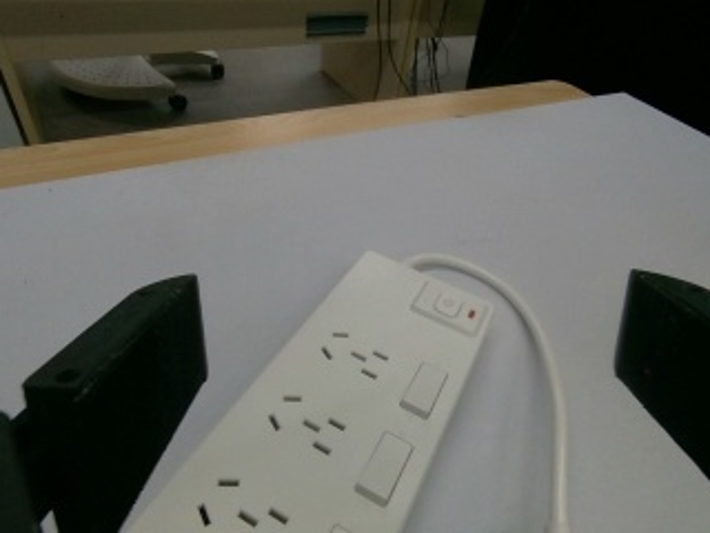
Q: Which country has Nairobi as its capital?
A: Kenya
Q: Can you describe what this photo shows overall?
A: A white power strip with several sockets and switches lies on a pale tabletop, with its cord curving off to one side. Dark gripper fingers reach in from the left and right. Behind the table are wooden furniture, some hanging cables and the base of something on casters.
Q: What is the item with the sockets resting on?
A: It is resting on a pale, flat tabletop.
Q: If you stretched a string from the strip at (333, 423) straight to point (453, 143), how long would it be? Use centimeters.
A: It's about 34.4 centimeters.
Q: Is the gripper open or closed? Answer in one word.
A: Open
